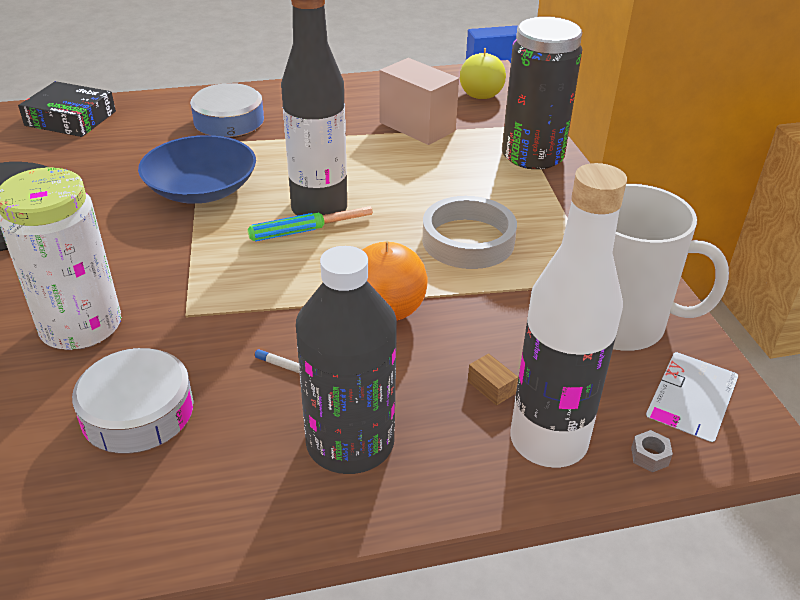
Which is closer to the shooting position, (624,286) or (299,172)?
(624,286)

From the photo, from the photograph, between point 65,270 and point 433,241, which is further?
point 433,241

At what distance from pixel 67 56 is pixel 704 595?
2926mm

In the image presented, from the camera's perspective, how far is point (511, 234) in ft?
2.604

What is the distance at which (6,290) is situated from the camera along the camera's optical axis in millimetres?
757

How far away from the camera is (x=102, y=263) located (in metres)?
0.672

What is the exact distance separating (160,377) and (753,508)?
53.72 inches

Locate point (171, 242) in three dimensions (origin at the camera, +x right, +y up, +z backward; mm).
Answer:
(-228, 57, -820)

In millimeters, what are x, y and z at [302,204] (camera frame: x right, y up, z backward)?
(-100, 98, -840)

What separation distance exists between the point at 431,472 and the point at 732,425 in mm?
242

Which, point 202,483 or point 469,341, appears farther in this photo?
point 469,341

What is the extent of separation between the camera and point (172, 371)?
0.630 meters

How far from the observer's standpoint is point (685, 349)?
27.98 inches

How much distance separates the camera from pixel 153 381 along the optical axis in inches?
24.49

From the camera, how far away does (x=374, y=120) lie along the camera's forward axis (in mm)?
1026

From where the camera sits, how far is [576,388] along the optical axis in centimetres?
55.6

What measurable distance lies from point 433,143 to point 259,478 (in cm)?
51.5
